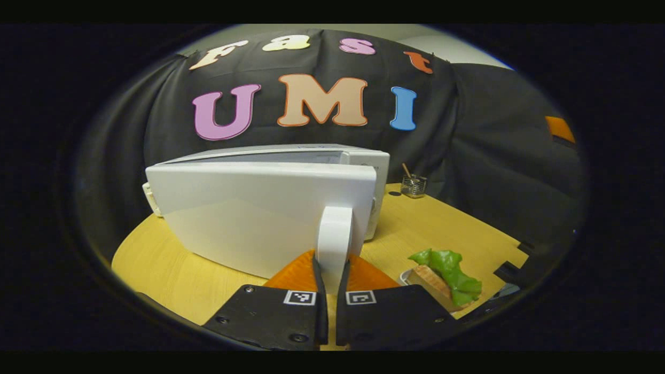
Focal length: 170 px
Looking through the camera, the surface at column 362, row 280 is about 95 mm away.
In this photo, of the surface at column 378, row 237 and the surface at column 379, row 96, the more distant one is the surface at column 379, row 96.
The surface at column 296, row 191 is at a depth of 143 mm.
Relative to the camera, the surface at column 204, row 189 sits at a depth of 150 mm.
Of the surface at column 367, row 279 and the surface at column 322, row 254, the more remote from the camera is the surface at column 322, row 254.
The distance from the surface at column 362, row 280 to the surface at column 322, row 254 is 39 mm.
